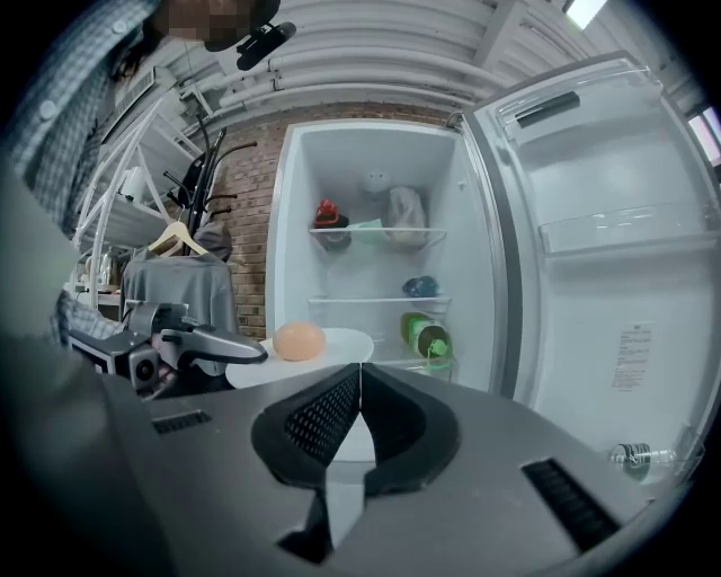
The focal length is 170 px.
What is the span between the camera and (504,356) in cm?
26.1

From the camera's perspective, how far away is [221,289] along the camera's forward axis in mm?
425

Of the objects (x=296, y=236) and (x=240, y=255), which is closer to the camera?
(x=296, y=236)

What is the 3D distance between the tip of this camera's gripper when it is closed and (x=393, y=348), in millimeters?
681

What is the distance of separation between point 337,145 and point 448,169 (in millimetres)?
326

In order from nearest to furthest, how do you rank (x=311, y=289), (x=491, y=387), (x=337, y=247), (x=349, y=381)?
(x=349, y=381), (x=491, y=387), (x=311, y=289), (x=337, y=247)

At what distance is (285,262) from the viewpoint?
32.4 cm

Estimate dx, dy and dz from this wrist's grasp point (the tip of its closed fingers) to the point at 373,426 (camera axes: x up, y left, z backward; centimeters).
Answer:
(-3.7, -1.5, 1.6)

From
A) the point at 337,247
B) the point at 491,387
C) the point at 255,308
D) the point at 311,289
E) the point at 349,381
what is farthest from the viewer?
the point at 255,308

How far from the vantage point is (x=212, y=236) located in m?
0.459

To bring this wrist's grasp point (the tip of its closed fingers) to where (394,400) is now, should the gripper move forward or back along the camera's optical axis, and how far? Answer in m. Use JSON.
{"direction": "back", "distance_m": 0.032}

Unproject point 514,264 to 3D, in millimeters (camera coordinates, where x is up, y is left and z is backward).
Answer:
(37, -276, -246)

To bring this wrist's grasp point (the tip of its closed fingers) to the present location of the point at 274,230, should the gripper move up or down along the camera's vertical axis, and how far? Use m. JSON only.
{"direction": "up", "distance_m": 0.165}

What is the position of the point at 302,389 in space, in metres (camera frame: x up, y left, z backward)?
(-0.049, 0.027, -0.071)

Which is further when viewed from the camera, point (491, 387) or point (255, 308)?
point (255, 308)

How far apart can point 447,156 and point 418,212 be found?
8.35 inches

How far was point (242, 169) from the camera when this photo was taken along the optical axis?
3.108ft

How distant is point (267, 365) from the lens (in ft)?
0.486

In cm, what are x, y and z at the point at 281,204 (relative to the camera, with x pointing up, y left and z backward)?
(17.1, 16.9, -32.6)

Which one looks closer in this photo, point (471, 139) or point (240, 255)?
point (471, 139)

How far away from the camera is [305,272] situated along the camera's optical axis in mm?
450

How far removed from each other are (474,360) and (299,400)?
1.442 feet

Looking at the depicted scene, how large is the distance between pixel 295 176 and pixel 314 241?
0.216m

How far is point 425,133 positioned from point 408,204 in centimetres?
24.8

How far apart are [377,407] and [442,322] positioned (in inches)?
19.86

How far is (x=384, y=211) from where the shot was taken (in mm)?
708

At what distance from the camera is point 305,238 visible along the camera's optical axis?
446 mm
